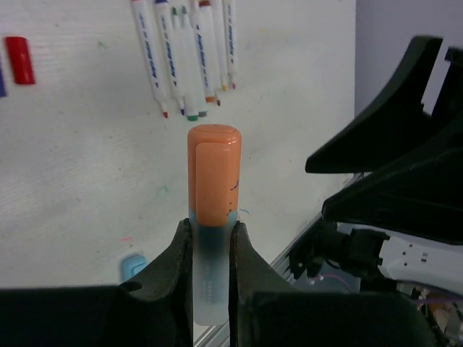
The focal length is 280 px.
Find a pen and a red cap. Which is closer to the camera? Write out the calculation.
Pen: at (210, 278), depth ≈ 13.6 cm
Red cap: at (19, 60), depth ≈ 19.1 cm
Depths: 13.6 < 19.1
Answer: pen
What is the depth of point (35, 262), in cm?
22.4
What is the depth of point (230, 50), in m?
0.344
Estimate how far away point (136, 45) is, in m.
0.257
